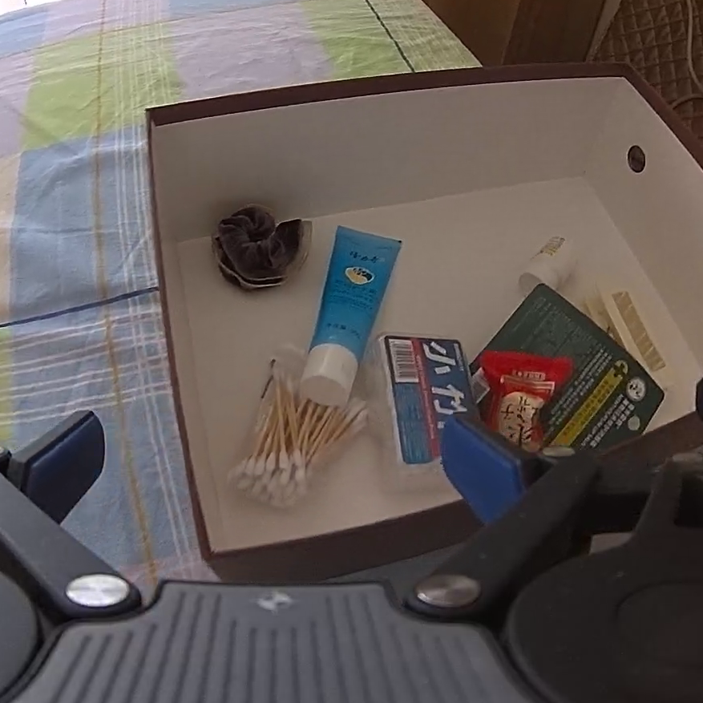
Q: Which side of the blue tube near [359, 272], left or right as the camera sees it, would you poke so that it slides farther from the dark green packet near [608, 402]?
A: right
Q: Swinging the camera right or left: which one points it more at the dark green packet near [608, 402]?
A: right
